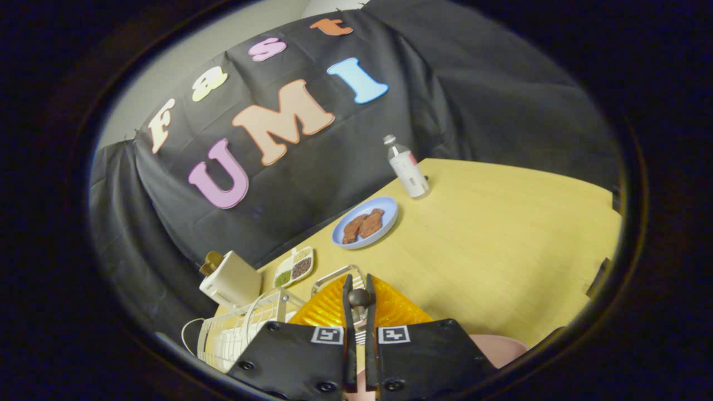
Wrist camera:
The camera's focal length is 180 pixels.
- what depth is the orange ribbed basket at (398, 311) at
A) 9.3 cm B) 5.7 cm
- A) 9.3 cm
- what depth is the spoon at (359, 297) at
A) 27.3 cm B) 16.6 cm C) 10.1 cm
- C) 10.1 cm
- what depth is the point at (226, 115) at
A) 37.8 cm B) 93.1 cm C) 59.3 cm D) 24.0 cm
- C) 59.3 cm
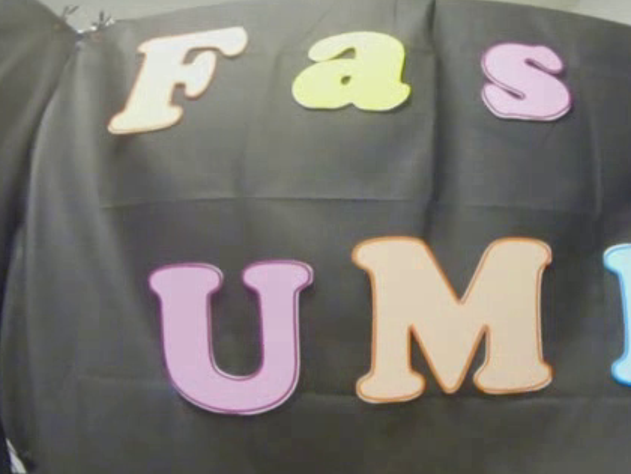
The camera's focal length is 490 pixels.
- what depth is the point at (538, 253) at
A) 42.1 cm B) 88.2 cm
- B) 88.2 cm
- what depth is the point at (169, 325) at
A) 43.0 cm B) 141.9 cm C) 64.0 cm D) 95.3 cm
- D) 95.3 cm
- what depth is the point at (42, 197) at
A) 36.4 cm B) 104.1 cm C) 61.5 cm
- B) 104.1 cm
